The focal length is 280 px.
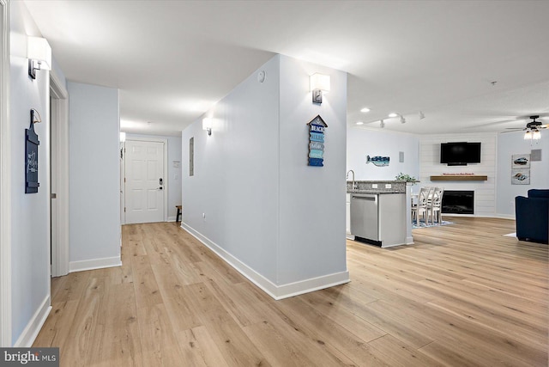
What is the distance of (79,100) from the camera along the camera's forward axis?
140 inches

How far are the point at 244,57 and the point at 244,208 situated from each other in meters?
1.65

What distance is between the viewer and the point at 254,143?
10.4 feet

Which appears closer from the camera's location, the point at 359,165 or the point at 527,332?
the point at 527,332

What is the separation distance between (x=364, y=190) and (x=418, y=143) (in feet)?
15.5

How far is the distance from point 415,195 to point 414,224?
71cm

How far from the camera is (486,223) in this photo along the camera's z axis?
279 inches

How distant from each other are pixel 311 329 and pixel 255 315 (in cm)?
50

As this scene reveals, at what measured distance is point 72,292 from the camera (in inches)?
112

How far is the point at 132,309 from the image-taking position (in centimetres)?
247

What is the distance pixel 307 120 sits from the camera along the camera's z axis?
2.89 metres

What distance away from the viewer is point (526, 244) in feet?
16.0

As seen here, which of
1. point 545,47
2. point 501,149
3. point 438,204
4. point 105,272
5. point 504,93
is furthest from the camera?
point 501,149

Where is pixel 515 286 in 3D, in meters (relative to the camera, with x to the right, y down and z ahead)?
(2.53, 1.08, 2.97)

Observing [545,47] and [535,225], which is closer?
[545,47]

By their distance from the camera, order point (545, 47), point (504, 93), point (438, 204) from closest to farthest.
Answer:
point (545, 47) → point (504, 93) → point (438, 204)

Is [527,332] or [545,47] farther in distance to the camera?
[545,47]

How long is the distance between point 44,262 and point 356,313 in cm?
266

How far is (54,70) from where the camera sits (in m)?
2.82

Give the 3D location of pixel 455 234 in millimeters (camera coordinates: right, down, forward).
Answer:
(3707, 1034, 5801)

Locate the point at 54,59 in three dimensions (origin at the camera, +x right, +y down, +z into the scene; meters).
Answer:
(-2.22, -1.25, 2.86)

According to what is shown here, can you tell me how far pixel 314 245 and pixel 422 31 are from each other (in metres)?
2.14

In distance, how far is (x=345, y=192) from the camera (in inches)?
126
